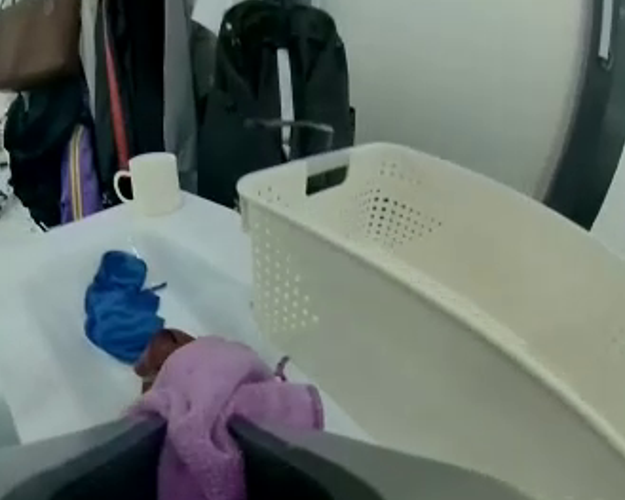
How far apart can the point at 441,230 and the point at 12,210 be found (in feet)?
13.48

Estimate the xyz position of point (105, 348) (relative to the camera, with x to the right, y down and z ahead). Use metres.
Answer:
(-0.260, 0.130, 0.289)

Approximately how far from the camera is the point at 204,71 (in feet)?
1.99

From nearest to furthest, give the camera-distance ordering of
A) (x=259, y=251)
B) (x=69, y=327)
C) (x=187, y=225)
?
1. (x=259, y=251)
2. (x=69, y=327)
3. (x=187, y=225)

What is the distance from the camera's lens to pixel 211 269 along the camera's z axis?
0.38 metres

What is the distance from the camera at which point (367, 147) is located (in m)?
0.34

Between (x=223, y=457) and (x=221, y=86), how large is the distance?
591 mm

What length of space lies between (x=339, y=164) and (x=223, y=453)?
0.28m

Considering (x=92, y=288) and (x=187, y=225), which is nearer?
(x=92, y=288)

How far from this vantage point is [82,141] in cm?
67.6

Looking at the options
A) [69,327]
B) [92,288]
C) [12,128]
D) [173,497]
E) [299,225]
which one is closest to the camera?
[173,497]

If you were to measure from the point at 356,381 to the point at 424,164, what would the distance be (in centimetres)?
26.2

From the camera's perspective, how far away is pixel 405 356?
0.517ft

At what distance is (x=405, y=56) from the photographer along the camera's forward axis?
2.977 feet

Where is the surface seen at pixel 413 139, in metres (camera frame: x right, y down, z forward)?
(0.357, -0.371, 1.019)

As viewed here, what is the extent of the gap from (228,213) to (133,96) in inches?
19.53

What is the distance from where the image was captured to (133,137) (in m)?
0.67

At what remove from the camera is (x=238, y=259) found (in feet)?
1.26

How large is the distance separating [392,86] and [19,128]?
1203 mm

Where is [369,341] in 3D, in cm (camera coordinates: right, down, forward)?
(3.6, 5.3, 17.4)

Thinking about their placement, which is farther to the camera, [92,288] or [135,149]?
[135,149]

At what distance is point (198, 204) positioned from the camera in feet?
1.60

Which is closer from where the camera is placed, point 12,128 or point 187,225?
point 187,225
